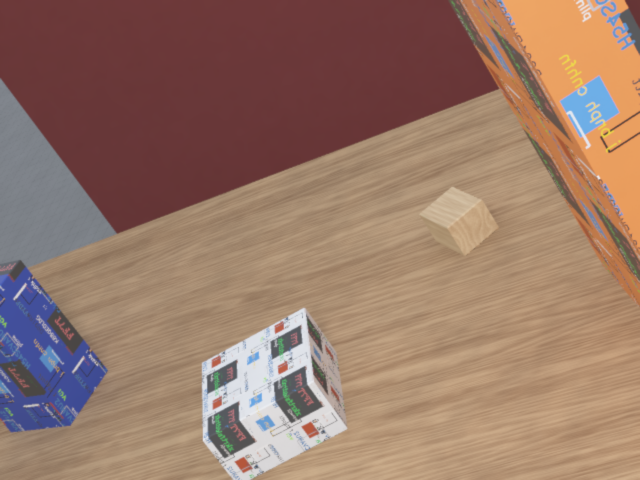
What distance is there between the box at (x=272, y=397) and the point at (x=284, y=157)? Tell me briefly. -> About 0.71 m apart.
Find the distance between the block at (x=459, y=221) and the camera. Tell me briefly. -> Somewhere near 1.26 m.
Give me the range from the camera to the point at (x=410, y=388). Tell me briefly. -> Somewhere near 1.17 m.
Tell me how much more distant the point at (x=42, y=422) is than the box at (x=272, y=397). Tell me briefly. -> 0.25 m farther.
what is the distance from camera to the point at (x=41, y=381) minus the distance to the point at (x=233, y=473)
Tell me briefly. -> Around 0.19 m deeper.
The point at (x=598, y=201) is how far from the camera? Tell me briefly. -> Roughly 0.96 m.
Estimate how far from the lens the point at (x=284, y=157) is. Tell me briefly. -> 1.85 m.
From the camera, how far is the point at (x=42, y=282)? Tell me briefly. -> Roughly 1.66 m.
